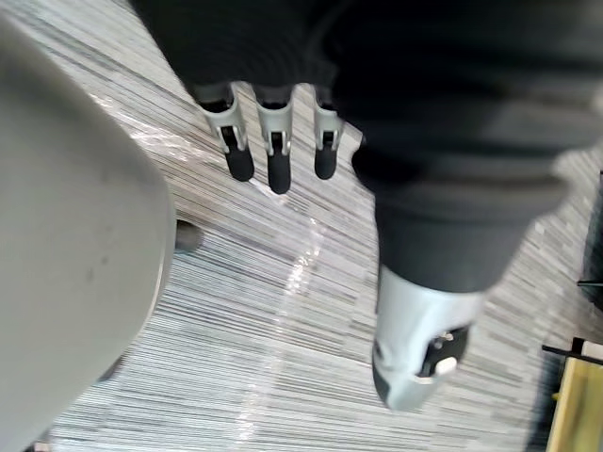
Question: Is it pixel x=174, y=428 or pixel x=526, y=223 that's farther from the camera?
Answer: pixel x=174, y=428

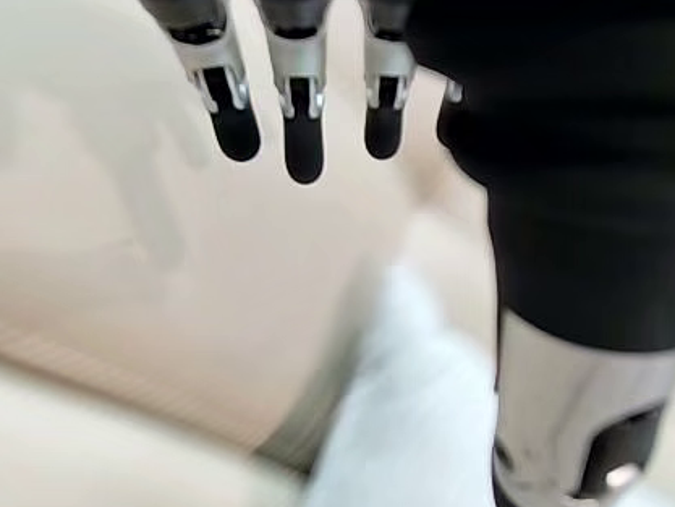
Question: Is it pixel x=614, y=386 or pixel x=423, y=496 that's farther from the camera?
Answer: pixel x=423, y=496

